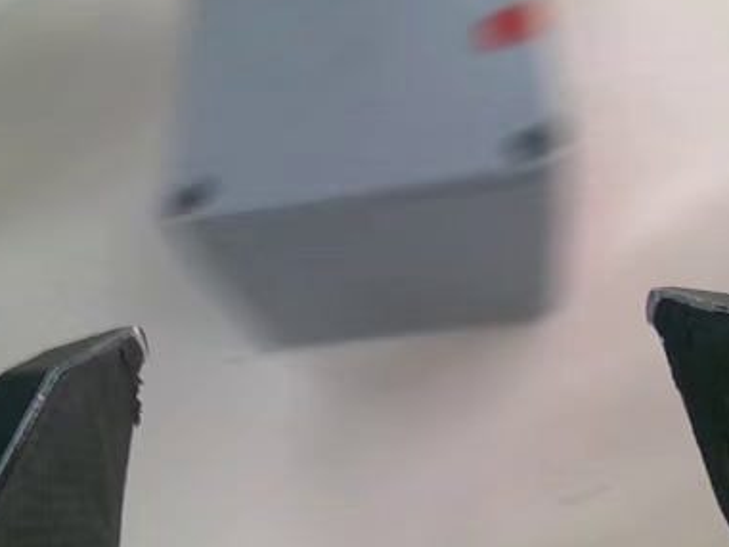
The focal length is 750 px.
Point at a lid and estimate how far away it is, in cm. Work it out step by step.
Location: (354, 56)
Opposite edges: (186, 76), (535, 29)
Apparent size = √((535 - 186)² + (76 - 29)²) = 352 px
True size ≈ 6.5 cm
Depth = focal length × true size / apparent size = 750 × 6.5 / 352 = 13.8 cm
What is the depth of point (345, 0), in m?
0.146
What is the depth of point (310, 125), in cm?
13.1
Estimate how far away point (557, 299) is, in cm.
16.3
